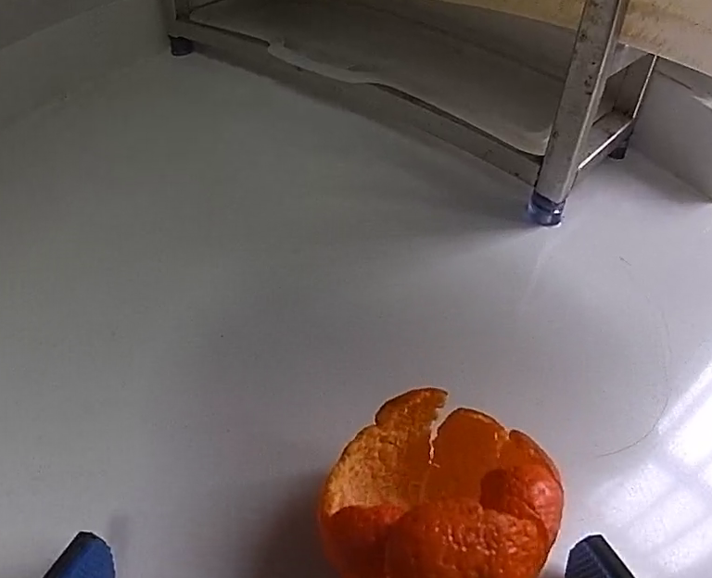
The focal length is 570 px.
- the spot at pixel x=409, y=328 rearward offset from the spot at pixel x=353, y=540: 65 millimetres
- depth to the spot at pixel x=178, y=303: 155 millimetres
- greater camera distance (the spot at pixel x=424, y=431, the spot at pixel x=220, y=408): The spot at pixel x=220, y=408
